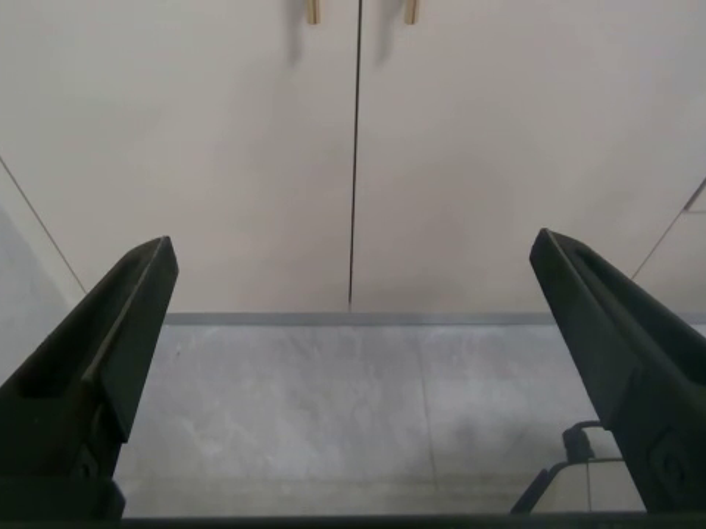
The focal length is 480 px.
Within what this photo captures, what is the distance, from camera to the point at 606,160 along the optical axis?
1.787ft

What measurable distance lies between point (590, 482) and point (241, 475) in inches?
17.06

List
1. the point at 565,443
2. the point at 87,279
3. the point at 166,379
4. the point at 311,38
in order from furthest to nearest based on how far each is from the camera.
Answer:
the point at 166,379
the point at 87,279
the point at 565,443
the point at 311,38

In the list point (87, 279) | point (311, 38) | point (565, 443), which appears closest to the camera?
point (311, 38)

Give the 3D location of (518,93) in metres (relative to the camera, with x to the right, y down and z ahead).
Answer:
(0.158, -0.165, 0.474)

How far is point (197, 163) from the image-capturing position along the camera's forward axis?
50.3 centimetres

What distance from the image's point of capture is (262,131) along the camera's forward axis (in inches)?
18.96

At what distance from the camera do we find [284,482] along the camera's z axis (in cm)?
65.6

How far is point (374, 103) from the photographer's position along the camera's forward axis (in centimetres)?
47.0

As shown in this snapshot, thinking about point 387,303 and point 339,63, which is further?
point 387,303

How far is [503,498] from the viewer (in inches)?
26.36

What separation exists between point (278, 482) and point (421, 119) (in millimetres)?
509

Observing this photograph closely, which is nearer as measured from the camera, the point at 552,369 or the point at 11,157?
the point at 11,157

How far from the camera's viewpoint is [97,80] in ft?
1.392

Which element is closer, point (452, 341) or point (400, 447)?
point (400, 447)

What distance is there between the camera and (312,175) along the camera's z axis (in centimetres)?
53.1

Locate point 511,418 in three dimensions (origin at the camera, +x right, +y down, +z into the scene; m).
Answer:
(0.239, 0.234, 0.744)

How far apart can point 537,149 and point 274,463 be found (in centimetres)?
52.9

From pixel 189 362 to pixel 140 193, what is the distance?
0.328m

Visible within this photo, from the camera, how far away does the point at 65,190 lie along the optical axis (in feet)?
1.683

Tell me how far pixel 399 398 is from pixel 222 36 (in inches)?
22.14

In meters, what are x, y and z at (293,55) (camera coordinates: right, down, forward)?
(-0.054, -0.187, 0.427)

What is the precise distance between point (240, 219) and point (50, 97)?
0.228 m
